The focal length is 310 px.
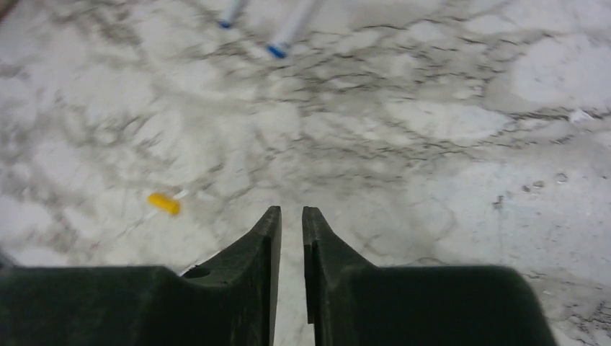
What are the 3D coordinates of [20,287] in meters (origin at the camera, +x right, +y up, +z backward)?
(-0.031, -0.012, -0.033)

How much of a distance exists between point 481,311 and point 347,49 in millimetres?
229

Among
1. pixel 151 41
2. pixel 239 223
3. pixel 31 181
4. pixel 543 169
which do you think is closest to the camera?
pixel 543 169

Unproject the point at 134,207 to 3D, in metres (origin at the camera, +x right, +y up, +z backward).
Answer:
(-0.174, -0.033, -0.311)

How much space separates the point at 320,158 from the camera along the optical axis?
0.239 m

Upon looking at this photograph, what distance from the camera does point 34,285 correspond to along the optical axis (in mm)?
33

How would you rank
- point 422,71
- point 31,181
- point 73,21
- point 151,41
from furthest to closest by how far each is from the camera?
1. point 31,181
2. point 73,21
3. point 151,41
4. point 422,71

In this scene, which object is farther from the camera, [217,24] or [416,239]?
[217,24]

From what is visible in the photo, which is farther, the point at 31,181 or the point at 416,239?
the point at 31,181

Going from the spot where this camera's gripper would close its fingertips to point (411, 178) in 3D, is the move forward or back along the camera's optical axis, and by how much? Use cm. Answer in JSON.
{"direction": "forward", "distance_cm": 6.5}

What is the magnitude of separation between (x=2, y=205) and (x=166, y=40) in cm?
32.1

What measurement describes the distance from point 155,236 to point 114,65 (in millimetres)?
185

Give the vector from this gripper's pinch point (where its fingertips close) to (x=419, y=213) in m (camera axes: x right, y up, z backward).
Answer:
(0.083, -0.008, -0.063)

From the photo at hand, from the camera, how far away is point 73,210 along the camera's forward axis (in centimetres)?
34.5

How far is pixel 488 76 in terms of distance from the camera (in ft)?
0.649

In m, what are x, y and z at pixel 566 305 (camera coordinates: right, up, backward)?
(0.152, -0.077, -0.181)

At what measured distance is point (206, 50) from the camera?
0.923ft

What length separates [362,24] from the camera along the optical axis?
229mm

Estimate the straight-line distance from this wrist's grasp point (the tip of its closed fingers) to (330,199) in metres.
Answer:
0.089

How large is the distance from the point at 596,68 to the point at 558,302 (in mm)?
138

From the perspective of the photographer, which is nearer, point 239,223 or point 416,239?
point 416,239

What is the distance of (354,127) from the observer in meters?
0.229

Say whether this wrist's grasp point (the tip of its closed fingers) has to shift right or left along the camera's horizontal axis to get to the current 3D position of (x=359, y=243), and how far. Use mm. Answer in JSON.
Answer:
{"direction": "right", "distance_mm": 45}

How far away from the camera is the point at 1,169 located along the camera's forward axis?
399 mm

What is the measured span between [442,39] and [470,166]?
3.46 inches

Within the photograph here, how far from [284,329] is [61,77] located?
374 mm

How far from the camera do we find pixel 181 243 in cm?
28.7
